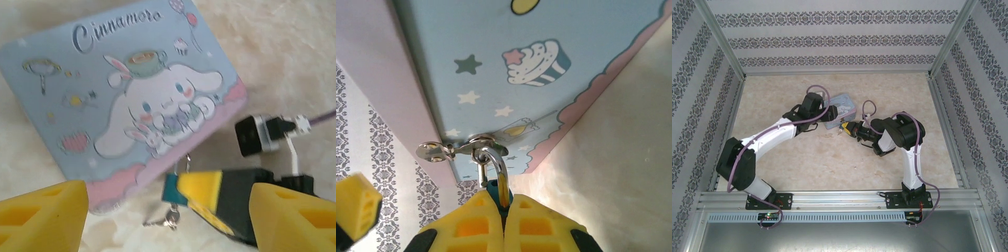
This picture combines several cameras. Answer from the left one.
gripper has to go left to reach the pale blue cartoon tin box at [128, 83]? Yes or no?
Yes.

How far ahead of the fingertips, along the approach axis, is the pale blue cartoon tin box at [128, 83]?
10.2 centimeters.

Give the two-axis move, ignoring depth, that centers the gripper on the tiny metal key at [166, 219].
0.2 centimeters left and 13.9 centimeters down.

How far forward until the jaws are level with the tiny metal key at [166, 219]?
10.0 centimeters.

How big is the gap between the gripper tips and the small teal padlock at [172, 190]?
12.7 centimeters.

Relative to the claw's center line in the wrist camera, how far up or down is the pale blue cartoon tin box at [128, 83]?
0.5 centimeters up.

